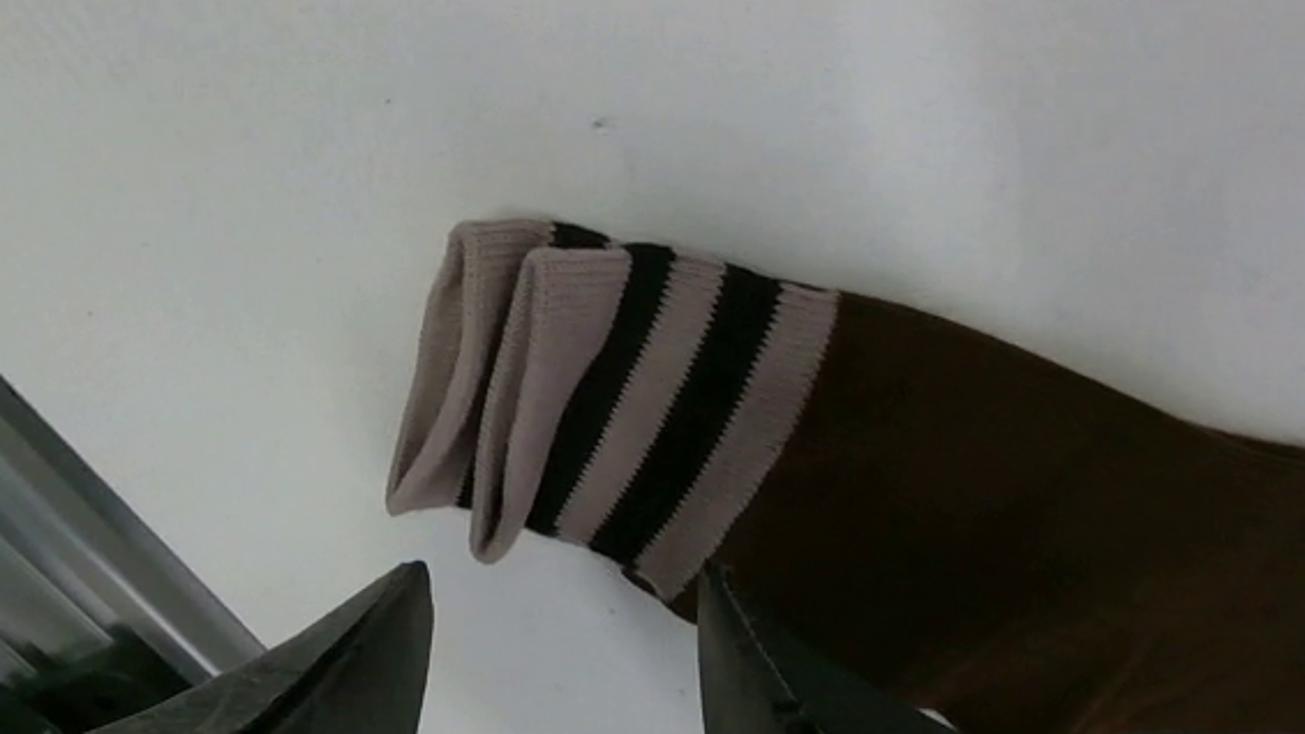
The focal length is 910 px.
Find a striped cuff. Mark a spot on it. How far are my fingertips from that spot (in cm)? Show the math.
Where the fingertips would meet: pixel (561, 586), depth ≈ 14.9 cm
Striped cuff: pixel (638, 386), depth ≈ 17.1 cm
Ahead = object depth − fingertip depth = 17.1 − 14.9 = 2.2 cm
Right of the fingertips ≈ 1.4 cm
Down from the fingertips ≈ -3.5 cm
Straight-line distance = √(ahead² + right² + down²) = √(2.2² + 1.4² + (-3.5)²) = 4.4 cm
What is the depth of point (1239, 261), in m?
0.156
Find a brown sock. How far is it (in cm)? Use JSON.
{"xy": [1049, 559], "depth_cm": 17.9}
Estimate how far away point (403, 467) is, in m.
0.184
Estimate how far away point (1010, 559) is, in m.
0.180
